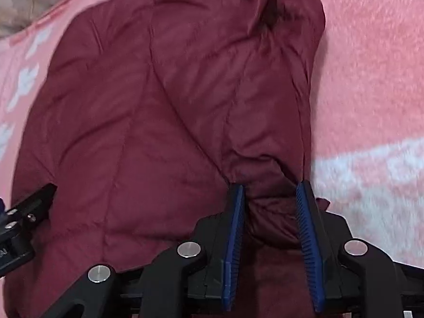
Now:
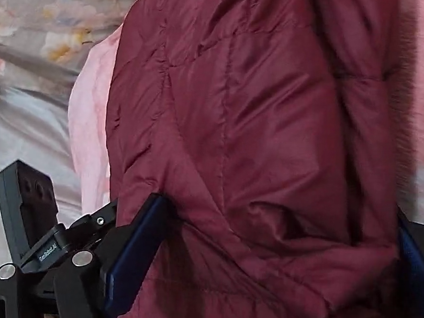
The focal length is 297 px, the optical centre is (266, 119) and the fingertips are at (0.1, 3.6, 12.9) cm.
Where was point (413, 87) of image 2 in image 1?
[315, 110]
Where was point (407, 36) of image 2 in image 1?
[314, 80]
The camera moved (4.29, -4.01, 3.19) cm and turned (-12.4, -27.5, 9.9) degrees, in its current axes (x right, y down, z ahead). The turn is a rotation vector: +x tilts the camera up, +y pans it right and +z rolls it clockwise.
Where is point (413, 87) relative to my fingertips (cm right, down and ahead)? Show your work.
In image 1: (315, 110)
Lens distortion: large, but it has little effect on this depth
Without the rotation = (315, 110) rotated by (12.4, 27.5, -9.9) degrees = (485, 7)
Disparity in y = 7 − 87 = -80 px
Pixels from centre = 7 − 119 = -112 px
Depth = (focal length × move down − pixels from centre × move ahead) ÷ disparity = (297 × (-4.01) − (-112) × 3.19) ÷ (-80) = (-1190.97 − (-357.28)) ÷ (-80) = -833.69 ÷ (-80) = 10.4 cm
Right of the camera ≈ 5.7 cm
Down from the camera ≈ -1.2 cm
From the fingertips = (right, down, depth) − fingertips = (5.7, -1.2, 10.4) − (0.1, 3.6, 12.9) = (5.6, -4.8, -2.5) cm
Between the fingers? no
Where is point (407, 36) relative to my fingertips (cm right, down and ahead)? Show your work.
In image 1: (314, 80)
Lens distortion: too large to triangulate
Depth by eye ≈ 12.0 cm
Right of the camera ≈ 6.4 cm
Down from the camera ≈ -3.8 cm
From the fingertips = (right, down, depth) − fingertips = (6.4, -3.8, 12.0) − (0.1, 3.6, 12.9) = (6.3, -7.4, -0.9) cm
Between the fingers? no
